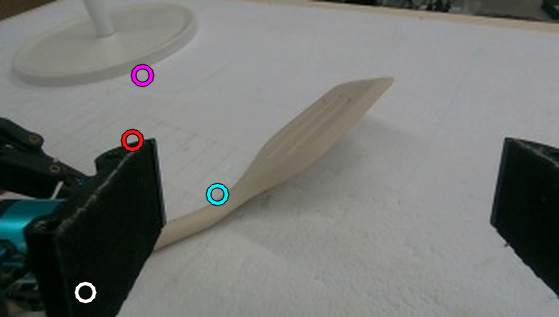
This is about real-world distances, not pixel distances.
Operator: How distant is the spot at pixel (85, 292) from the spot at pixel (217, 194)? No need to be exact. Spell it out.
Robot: Seventeen centimetres.
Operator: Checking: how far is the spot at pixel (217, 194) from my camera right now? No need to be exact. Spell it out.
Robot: Twenty-four centimetres.
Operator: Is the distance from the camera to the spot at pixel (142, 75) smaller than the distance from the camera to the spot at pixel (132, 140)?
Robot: No.
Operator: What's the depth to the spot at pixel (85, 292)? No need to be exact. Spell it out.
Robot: Seven centimetres.
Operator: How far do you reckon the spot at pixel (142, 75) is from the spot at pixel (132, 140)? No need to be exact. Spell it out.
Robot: Eleven centimetres.
